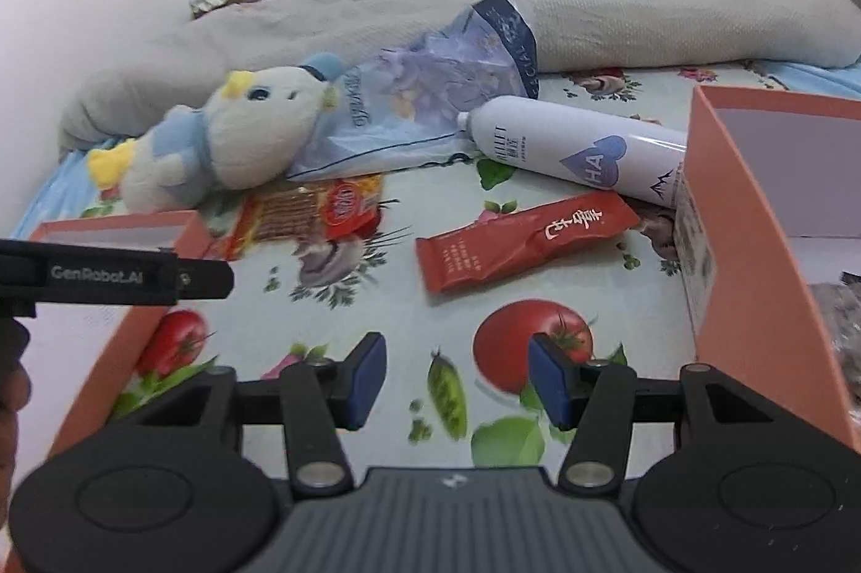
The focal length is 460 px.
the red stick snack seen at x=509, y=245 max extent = 5.9 inches
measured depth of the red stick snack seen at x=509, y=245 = 12.0 inches
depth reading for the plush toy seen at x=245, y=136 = 14.4 inches
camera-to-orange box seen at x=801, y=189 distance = 10.0 inches
